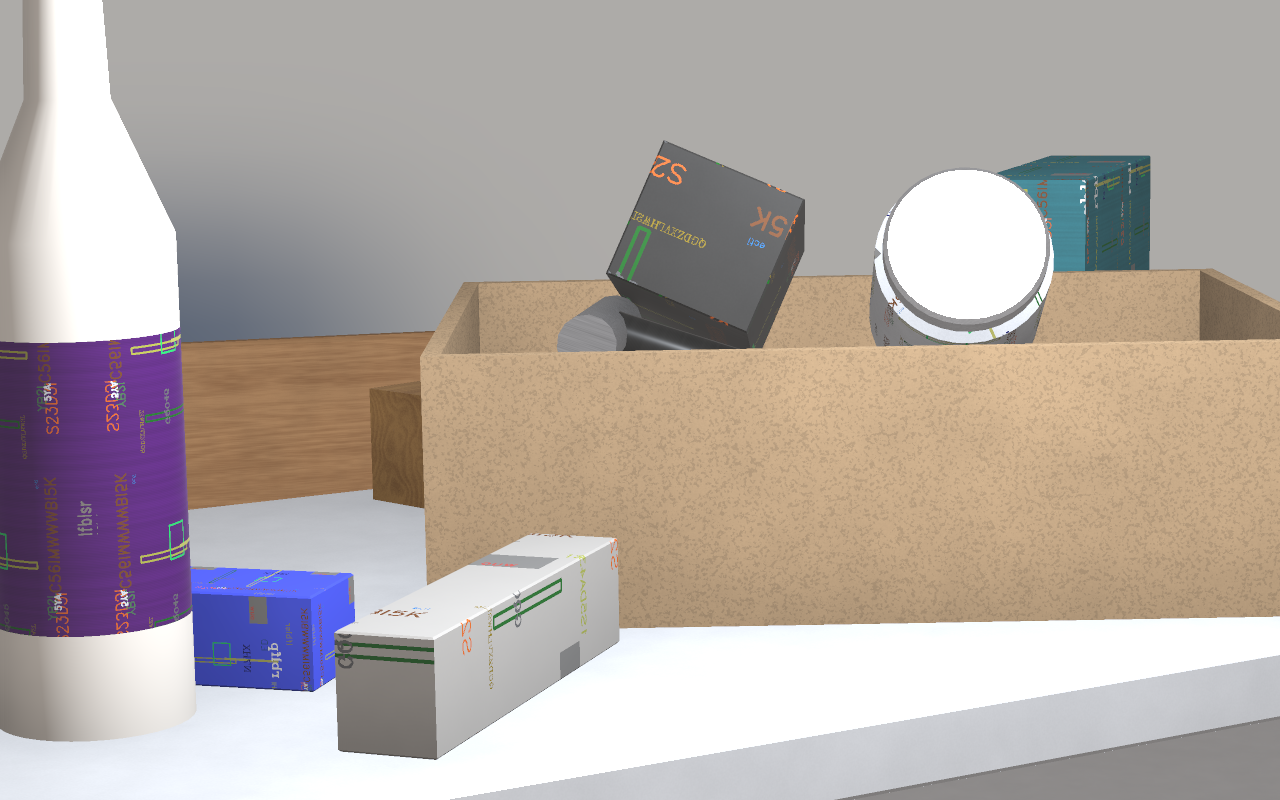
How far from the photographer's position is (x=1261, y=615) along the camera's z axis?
1.192m

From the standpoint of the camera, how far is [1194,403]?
3.866ft

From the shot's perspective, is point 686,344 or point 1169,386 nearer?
point 1169,386

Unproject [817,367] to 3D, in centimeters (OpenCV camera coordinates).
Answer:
(7.6, -1.4, 117.6)

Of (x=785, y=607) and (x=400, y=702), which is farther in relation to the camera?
(x=785, y=607)

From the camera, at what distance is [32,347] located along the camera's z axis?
100.6 centimetres

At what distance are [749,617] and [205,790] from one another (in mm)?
307

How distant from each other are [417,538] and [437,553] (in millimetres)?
210

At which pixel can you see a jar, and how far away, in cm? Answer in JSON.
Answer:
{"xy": [961, 263], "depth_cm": 128.0}

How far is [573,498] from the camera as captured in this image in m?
1.184

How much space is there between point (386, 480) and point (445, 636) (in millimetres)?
505

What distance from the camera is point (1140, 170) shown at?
1669mm

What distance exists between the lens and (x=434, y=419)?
46.42 inches

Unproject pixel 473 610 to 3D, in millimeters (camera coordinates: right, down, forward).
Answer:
(-62, 79, 1029)

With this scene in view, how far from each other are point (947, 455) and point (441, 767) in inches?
11.91

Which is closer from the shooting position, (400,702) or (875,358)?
(400,702)

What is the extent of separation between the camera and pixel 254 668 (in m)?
1.098

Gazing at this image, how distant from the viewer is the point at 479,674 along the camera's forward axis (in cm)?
102.7
